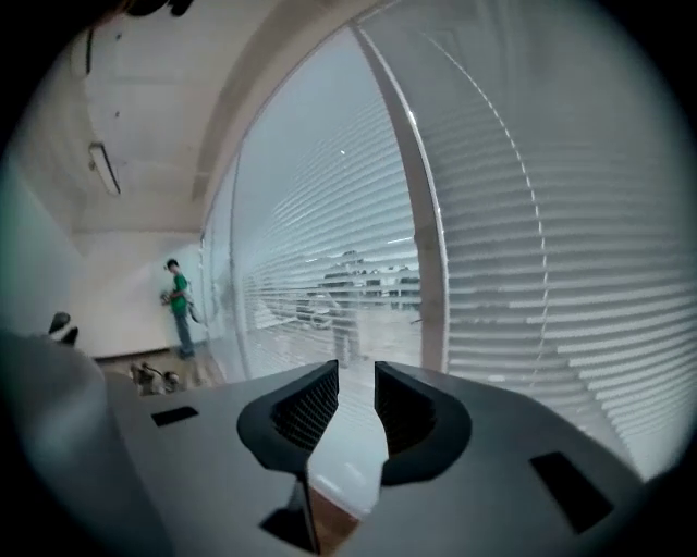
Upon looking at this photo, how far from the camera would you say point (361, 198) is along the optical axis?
11.47 inches

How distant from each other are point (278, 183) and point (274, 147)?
180 mm

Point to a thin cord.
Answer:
(537, 226)

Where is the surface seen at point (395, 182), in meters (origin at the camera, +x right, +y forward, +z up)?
(0.076, 0.246, 0.158)

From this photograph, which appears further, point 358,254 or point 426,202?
point 358,254

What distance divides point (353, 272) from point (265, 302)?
0.419m

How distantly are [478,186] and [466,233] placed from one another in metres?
0.068

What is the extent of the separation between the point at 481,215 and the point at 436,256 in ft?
0.274

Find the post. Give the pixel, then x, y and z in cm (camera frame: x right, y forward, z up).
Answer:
[419, 240], at (10.4, 23.2, 5.4)

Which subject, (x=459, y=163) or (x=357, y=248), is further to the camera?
(x=357, y=248)

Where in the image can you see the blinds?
[545,273]

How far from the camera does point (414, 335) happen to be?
0.246m

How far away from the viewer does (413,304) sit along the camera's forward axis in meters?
0.245

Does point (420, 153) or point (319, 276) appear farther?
point (319, 276)

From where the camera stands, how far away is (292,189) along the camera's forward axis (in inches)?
16.60

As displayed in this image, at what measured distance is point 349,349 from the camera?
0.336 meters

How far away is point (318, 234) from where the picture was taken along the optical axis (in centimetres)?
36.9

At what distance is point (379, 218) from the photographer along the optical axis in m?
0.272

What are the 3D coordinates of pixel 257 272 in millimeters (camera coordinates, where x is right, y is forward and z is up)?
(-362, 595, 18)

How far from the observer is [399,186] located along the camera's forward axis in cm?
24.3
